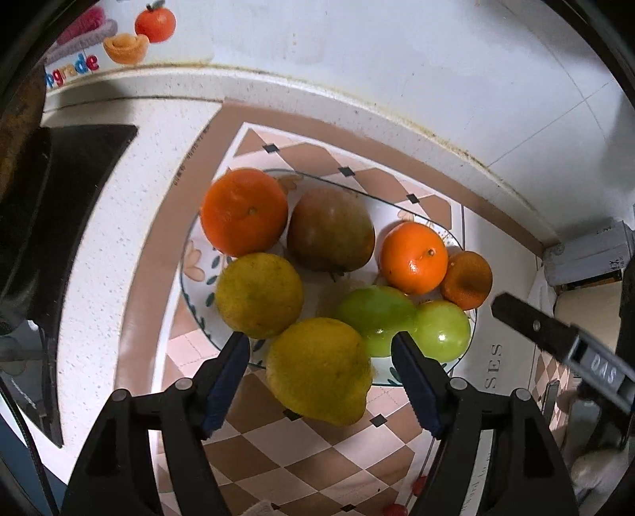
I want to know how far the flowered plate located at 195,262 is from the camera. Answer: 6.5 in.
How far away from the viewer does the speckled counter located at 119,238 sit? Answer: 6.8 in.
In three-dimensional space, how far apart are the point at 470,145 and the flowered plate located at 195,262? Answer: 12.8 in.
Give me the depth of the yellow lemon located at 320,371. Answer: 4.5 in.
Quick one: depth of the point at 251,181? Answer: 5.8 in.
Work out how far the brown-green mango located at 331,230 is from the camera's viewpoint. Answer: 6.0 in.
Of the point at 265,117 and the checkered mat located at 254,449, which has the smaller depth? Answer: The checkered mat located at 254,449.
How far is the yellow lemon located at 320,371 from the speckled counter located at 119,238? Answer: 8.4 in.
